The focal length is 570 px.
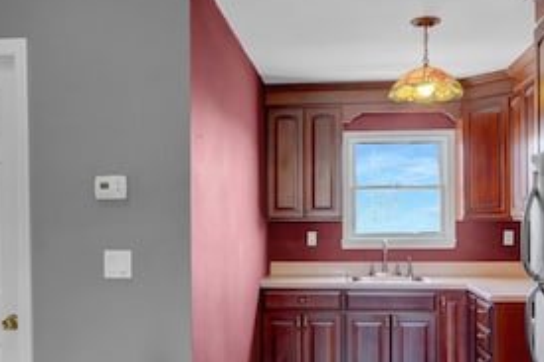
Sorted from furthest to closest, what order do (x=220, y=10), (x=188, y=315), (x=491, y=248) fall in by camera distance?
(x=491, y=248), (x=220, y=10), (x=188, y=315)

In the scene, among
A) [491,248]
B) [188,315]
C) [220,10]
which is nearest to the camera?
[188,315]

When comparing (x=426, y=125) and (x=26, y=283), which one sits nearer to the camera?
(x=26, y=283)

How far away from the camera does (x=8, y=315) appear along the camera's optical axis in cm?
245

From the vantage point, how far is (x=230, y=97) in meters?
3.25

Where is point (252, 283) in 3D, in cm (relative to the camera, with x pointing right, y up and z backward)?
(-13, -71, -385)

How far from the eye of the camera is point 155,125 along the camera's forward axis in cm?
233

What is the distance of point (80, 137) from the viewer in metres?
2.37

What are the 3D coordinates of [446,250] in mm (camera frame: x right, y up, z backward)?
(1454, -584, -4608)

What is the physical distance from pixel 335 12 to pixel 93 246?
5.56 ft

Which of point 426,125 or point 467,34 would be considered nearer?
point 467,34

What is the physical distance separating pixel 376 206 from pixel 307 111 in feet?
3.20

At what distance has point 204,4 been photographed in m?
2.65

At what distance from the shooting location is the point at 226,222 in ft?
9.92

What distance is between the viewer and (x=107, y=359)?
2303mm

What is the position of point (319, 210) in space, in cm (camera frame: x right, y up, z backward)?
(39, -25, -455)

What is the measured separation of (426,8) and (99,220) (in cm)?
191

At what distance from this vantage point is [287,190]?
457 cm

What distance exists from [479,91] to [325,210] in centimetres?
151

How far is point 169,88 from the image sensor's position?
2.34 m

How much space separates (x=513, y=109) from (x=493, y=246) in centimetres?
116

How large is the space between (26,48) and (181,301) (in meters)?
1.22

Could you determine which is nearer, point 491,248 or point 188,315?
point 188,315
